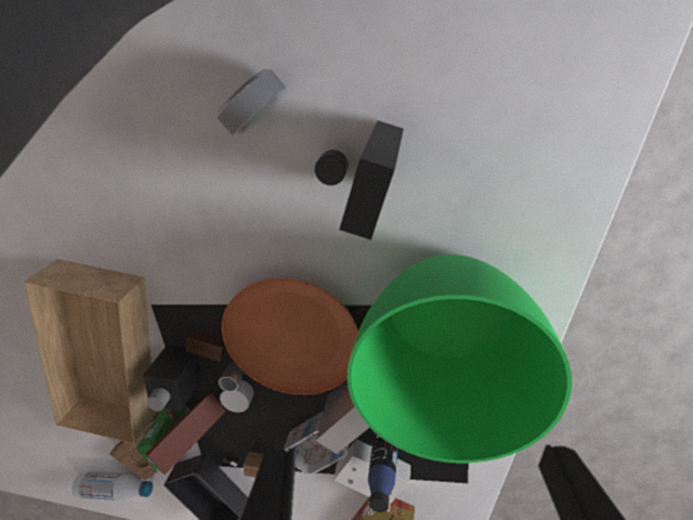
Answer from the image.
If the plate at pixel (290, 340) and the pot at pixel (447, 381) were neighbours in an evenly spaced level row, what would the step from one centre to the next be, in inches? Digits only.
10

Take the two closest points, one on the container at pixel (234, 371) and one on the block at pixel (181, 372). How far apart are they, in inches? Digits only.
2

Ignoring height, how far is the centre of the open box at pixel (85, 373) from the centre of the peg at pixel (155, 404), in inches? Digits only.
5

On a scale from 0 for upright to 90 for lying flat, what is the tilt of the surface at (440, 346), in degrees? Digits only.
90

